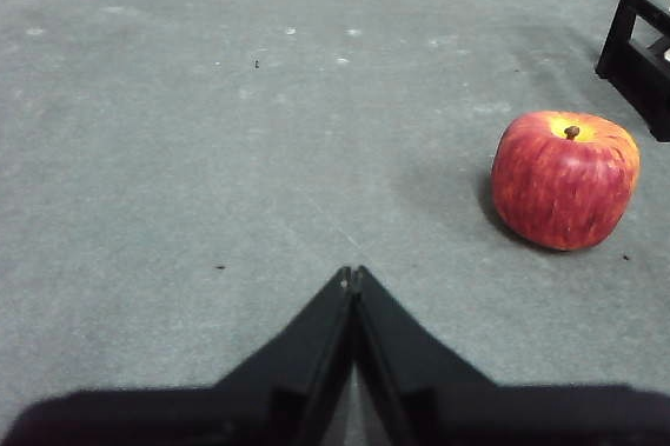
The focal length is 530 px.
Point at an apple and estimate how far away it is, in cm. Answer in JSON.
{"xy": [565, 180], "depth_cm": 26.1}
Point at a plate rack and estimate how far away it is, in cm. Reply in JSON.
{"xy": [663, 65], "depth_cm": 41.1}
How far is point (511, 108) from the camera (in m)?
0.427
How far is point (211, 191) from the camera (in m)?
0.324
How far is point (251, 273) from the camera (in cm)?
27.2
